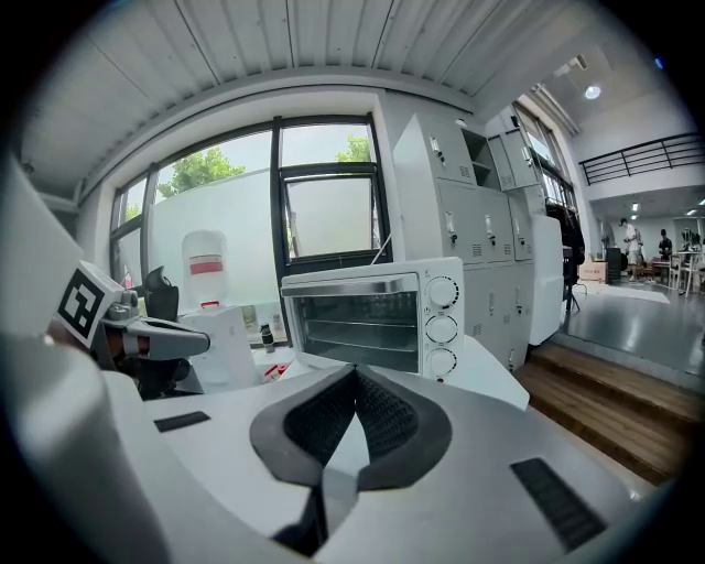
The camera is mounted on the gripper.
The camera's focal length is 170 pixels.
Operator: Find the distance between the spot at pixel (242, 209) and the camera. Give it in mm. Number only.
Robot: 1243
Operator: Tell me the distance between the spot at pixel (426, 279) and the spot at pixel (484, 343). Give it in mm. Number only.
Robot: 950
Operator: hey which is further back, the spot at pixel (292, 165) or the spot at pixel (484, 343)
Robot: spot at pixel (292, 165)
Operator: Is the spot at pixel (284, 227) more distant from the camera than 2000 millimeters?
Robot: no
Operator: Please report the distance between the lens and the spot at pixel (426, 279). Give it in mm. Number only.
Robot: 258
